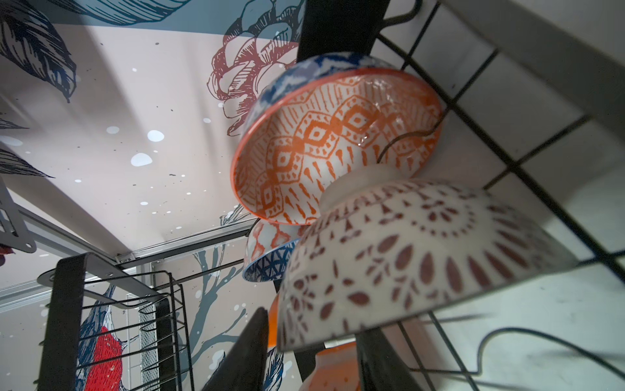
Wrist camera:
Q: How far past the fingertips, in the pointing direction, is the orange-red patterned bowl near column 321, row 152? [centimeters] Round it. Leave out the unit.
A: 11
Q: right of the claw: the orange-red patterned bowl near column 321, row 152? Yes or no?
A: yes
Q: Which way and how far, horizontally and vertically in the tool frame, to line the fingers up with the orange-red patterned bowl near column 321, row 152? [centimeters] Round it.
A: right by 1 / up by 4
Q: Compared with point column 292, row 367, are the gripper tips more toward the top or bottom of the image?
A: top
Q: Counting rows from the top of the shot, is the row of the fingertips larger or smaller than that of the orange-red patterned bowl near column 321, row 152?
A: larger
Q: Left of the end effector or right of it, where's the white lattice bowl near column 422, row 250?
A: right
